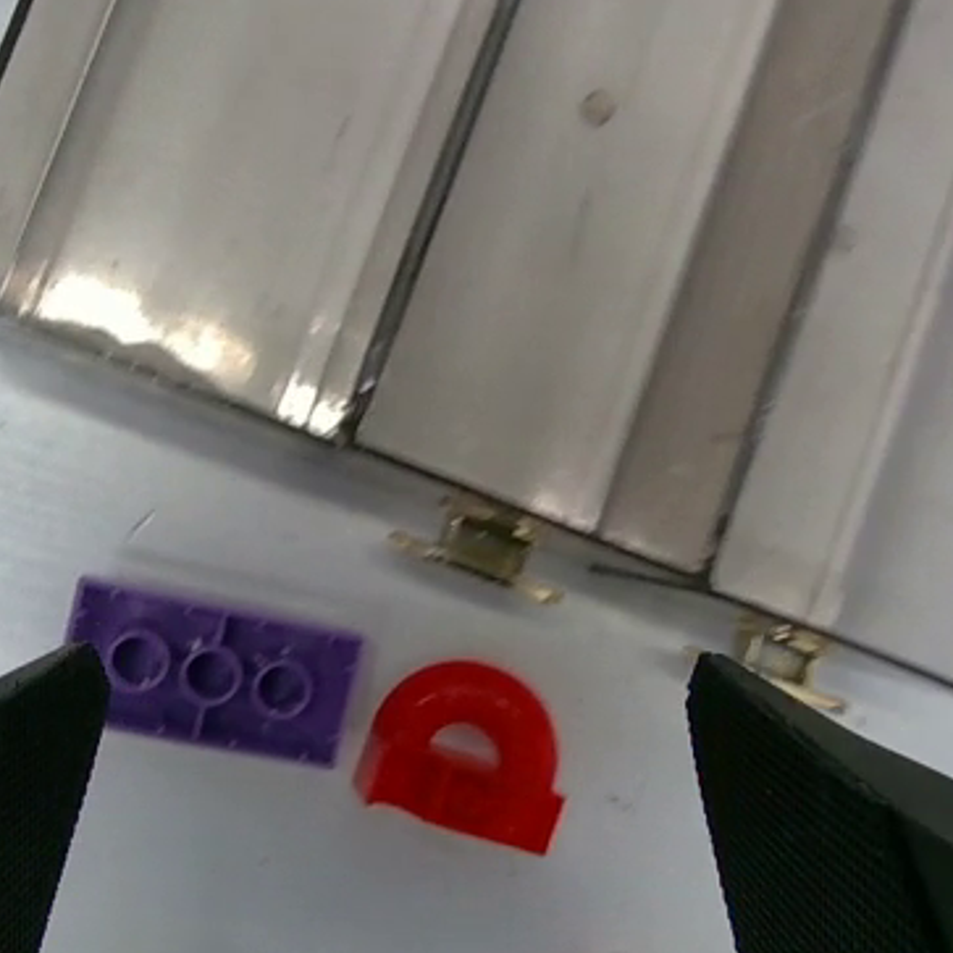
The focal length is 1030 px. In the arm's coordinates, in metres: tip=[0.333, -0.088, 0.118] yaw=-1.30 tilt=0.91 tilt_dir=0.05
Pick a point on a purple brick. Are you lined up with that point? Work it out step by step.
Purple brick: at (229, 678)
Where the gripper would land if lowered straight down: (306, 626)
Error right in the picture ~ -0.017 m
Error up in the picture ~ -0.012 m
Picture right, in the arm's axes = (cos(yaw), sin(yaw)) = (cos(-1.30), sin(-1.30)) = (0.267, -0.964)
Picture up, in the arm's axes = (-sin(yaw), cos(yaw)) = (0.964, 0.267)
Move = error right * picture right + error up * picture up = -0.017 * (0.267, -0.964) + (-0.012) * (0.964, 0.267) = (-0.016, 0.013) m
Target = tip + move = (0.333, -0.088) + (-0.016, 0.013) = (0.317, -0.075) m
Distance to move = sqrt((-0.016)**2 + 0.013**2) = 0.021 m
Lined up (within 0.02 m)? 0.021 >= 0.02, so no
